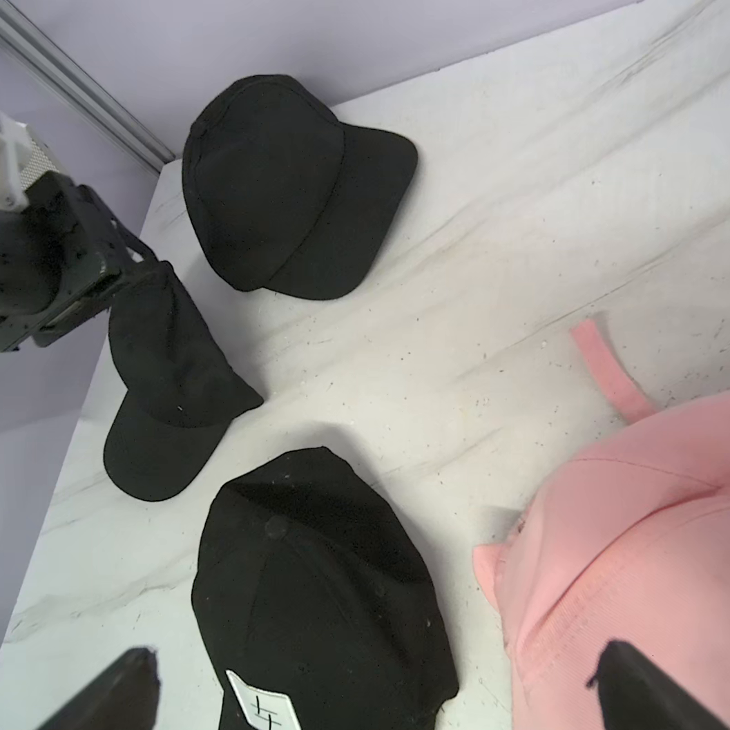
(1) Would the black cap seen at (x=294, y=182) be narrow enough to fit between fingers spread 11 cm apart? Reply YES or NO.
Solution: NO.
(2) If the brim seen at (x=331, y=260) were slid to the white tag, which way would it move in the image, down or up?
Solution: down
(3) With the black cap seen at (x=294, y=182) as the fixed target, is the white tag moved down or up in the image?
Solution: up
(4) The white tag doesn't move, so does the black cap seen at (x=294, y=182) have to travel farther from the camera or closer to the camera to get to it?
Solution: closer
